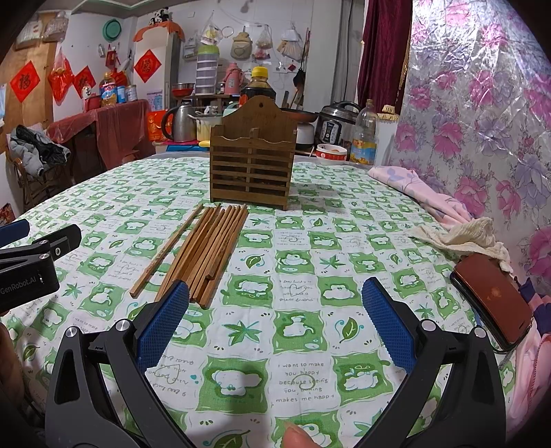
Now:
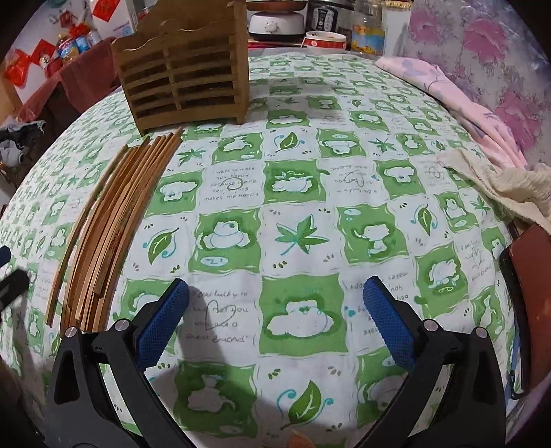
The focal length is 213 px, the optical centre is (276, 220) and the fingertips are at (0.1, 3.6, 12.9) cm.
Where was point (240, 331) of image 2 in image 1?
[310, 296]
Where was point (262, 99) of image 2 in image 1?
[295, 196]
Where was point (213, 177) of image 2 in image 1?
[279, 234]
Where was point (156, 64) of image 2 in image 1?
[241, 156]
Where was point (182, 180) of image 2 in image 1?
[258, 233]
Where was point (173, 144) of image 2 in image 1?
[244, 213]
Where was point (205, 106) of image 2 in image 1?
[264, 194]
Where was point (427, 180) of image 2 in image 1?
[396, 243]
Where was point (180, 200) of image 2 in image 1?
[261, 242]
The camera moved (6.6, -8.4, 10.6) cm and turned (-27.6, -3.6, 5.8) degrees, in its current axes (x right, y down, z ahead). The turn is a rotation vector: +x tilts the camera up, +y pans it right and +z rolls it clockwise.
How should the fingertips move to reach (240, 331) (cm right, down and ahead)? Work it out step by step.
Same point in image 1: (310, 296)
Lens distortion: noticeable, but triangulation still works here
Corrected for the turn = (310, 296) rotated by (27.6, 3.6, -5.8) degrees = (324, 186)
Shift in y = 186 − 331 = -145 px
Pixels from centre = 186 − 220 = -34 px
Depth = (focal length × move down − pixels from centre × move ahead) ÷ shift = (213 × (-8.4) − (-34) × 10.6) ÷ (-145) = (-1789.2 − (-360.4)) ÷ (-145) = -1428.8 ÷ (-145) = 9.9 cm
Right of the camera ≈ -1.8 cm
Down from the camera ≈ 5.7 cm
From the fingertips = (right, down, depth) − fingertips = (-1.8, 5.7, 9.9) − (0.1, 3.6, 12.9) = (-1.9, 2.1, -3.0) cm
Is that point where the fingertips would close? maybe
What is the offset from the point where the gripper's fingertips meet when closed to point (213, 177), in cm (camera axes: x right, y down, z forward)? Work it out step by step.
Same point in image 1: (279, 234)
Lens distortion: small
Corrected for the turn = (279, 234) rotated by (27.6, 3.6, -5.8) degrees = (289, 125)
Shift in x = 289 − 213 = 76 px
Pixels from centre = 289 − 276 = 13 px
Depth = (focal length × move right − pixels from centre × move ahead) ÷ shift = (213 × 6.6 − 13 × 10.6) ÷ 76 = (1405.8 − 137.8) ÷ 76 = 1268 ÷ 76 = 16.7 cm
Right of the camera ≈ -5.1 cm
Down from the camera ≈ -3.5 cm
From the fingertips = (right, down, depth) − fingertips = (-5.1, -3.5, 16.7) − (0.1, 3.6, 12.9) = (-5.2, -7.1, 3.8) cm
Is that point where the fingertips would close? no
